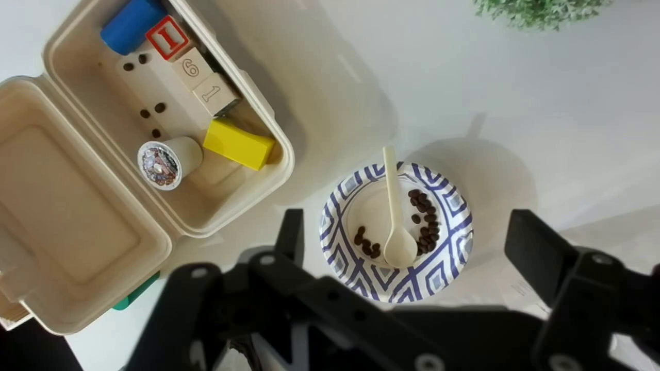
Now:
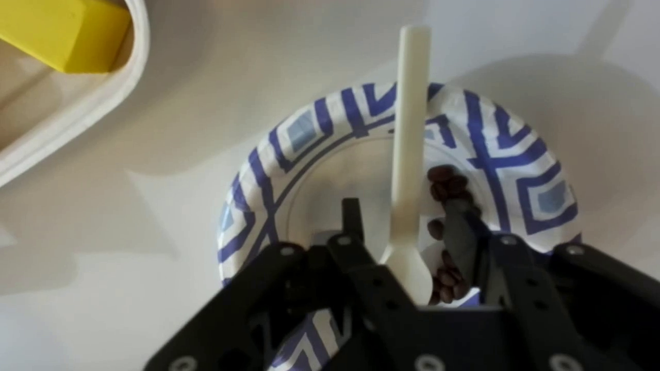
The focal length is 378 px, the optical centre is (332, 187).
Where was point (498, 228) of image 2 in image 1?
[443, 214]
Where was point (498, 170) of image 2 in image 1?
[434, 191]
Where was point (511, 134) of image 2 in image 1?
[432, 178]
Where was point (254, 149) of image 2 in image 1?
[332, 193]
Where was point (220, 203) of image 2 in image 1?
[319, 214]
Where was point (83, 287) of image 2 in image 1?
hidden
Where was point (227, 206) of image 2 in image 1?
[323, 216]
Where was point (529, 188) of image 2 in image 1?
[446, 198]
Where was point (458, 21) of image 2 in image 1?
[412, 128]
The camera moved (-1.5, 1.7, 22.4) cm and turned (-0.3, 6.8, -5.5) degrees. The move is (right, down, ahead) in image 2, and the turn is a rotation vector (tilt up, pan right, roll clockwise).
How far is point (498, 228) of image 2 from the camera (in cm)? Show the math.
Same point in image 1: (443, 214)
Lens distortion: small
Without the rotation = (443, 214) rotated by (0.3, -6.8, 5.5) degrees = (393, 219)
Shift in x = 393 - 498 = -105 px
Pixels from centre = 393 - 332 = 61 px
Depth = (focal length * move right - pixels from centre * move ahead) / shift = (378 * (-1.5) - 61 * 22.4) / (-105) = (-567 - 1366.4) / (-105) = -1933.4 / (-105) = 18.4 cm
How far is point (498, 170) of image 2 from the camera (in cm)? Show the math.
Same point in image 1: (434, 191)
Lens distortion: small
Without the rotation = (434, 191) rotated by (0.3, -6.8, 5.5) degrees = (386, 196)
Shift in x = 386 - 498 = -112 px
Pixels from centre = 386 - 332 = 54 px
Depth = (focal length * move right - pixels from centre * move ahead) / shift = (378 * (-1.5) - 54 * 22.4) / (-112) = (-567 - 1209.6) / (-112) = -1776.6 / (-112) = 15.9 cm
